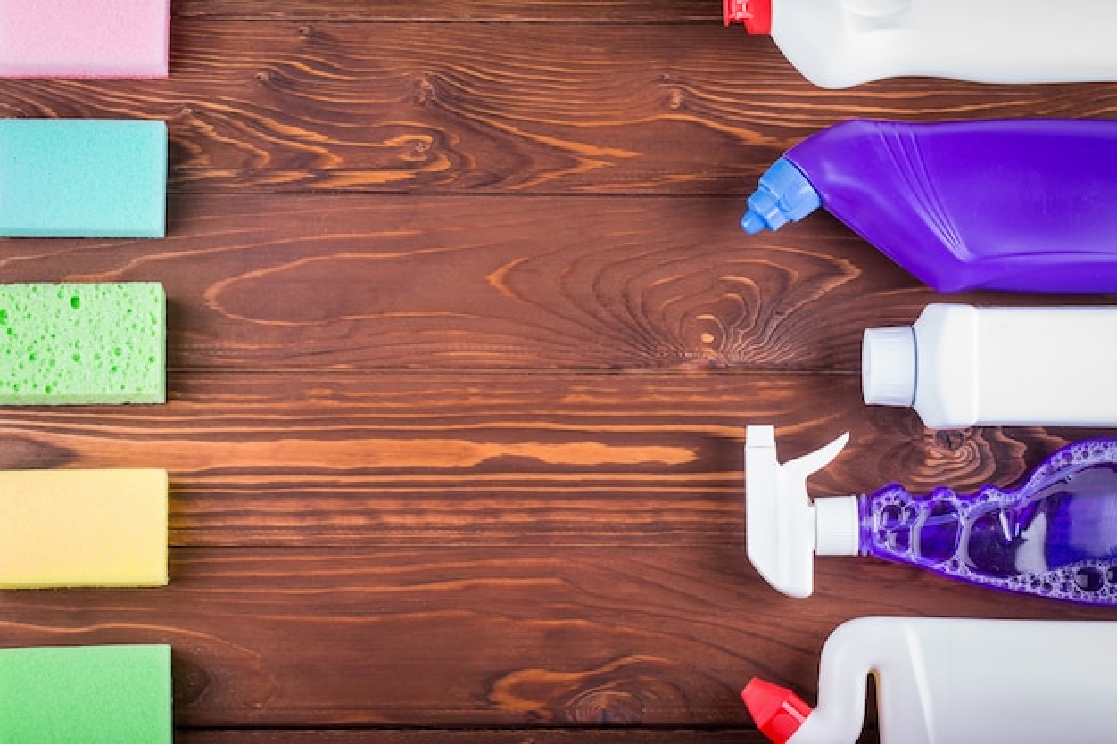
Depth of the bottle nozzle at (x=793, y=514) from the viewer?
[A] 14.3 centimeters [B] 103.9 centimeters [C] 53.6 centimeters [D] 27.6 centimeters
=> [B]
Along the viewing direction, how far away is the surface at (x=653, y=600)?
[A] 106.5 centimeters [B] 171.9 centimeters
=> [A]
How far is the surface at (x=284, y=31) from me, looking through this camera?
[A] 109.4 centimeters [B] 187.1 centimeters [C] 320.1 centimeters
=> [A]
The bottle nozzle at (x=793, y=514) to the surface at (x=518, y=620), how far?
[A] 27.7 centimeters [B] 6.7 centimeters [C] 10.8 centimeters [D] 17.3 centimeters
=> [D]
